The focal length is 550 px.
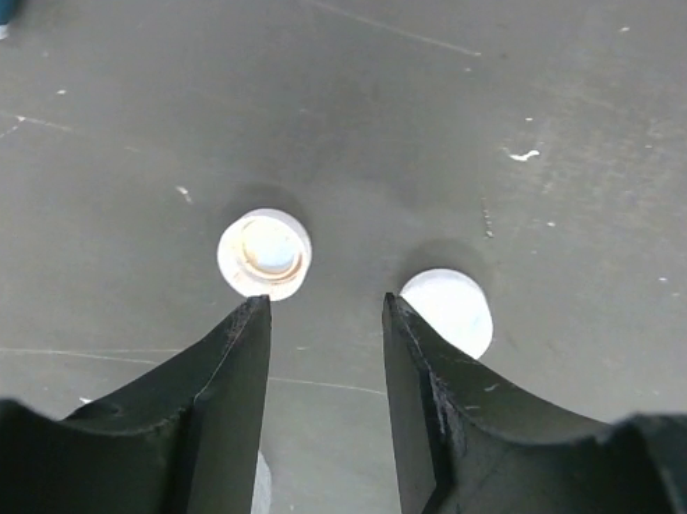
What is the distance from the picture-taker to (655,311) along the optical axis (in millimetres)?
177

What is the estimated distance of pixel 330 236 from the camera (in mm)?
185

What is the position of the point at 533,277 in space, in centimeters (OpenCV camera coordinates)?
(6.1, 0.7, 17.9)

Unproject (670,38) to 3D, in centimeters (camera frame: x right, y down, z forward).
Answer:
(8.8, -5.9, 14.6)

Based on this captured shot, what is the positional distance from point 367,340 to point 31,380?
0.155 meters

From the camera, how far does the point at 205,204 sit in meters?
0.189

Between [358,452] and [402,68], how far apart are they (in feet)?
0.481

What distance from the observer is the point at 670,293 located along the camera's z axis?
174 mm

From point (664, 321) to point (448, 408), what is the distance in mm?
133

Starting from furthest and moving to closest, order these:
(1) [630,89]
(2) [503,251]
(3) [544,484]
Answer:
1. (2) [503,251]
2. (1) [630,89]
3. (3) [544,484]

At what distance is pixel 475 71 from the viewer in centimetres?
15.7

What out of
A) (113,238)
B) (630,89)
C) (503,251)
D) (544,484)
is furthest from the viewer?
(113,238)

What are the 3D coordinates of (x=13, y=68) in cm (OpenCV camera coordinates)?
(-11.5, -6.5, 18.1)

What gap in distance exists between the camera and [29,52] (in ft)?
0.582

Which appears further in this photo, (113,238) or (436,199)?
(113,238)

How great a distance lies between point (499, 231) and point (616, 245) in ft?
0.116

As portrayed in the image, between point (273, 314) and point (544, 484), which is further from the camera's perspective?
point (273, 314)

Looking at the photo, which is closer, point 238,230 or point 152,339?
point 238,230

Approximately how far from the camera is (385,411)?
0.687ft

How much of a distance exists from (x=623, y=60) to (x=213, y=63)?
120 millimetres

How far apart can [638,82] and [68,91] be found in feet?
0.587

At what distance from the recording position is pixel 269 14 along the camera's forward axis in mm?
160

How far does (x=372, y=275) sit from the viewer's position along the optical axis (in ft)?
0.619
